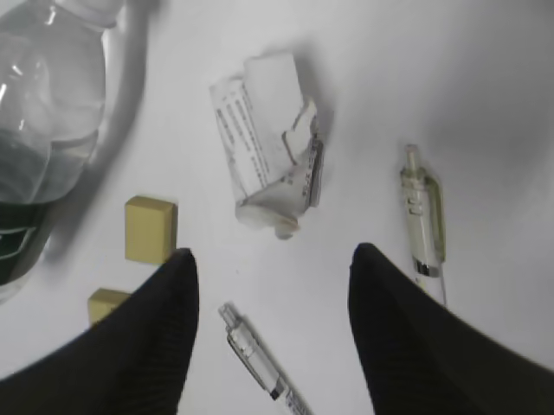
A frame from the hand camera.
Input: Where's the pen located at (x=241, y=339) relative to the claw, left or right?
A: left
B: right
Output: A: left
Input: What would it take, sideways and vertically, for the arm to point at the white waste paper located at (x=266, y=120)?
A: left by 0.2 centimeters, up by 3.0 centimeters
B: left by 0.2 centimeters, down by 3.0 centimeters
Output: A: left by 0.2 centimeters, up by 3.0 centimeters
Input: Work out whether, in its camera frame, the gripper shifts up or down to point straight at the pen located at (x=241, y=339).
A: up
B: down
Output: B: down
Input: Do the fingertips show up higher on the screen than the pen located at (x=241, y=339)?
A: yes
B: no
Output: A: yes
